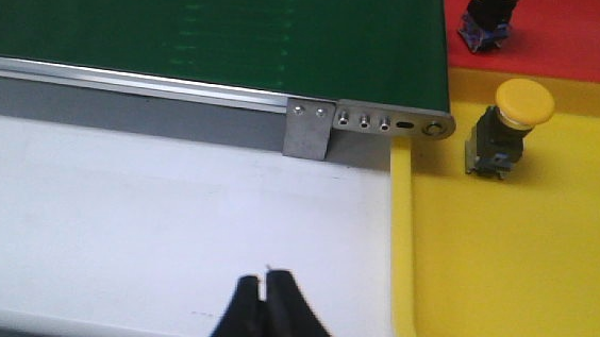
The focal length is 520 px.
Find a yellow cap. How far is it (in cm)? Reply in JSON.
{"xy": [525, 101], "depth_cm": 34.6}
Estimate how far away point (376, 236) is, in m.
0.375
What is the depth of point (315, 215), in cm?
38.4
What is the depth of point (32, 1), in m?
0.397
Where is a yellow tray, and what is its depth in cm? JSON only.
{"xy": [499, 258], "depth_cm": 36.6}
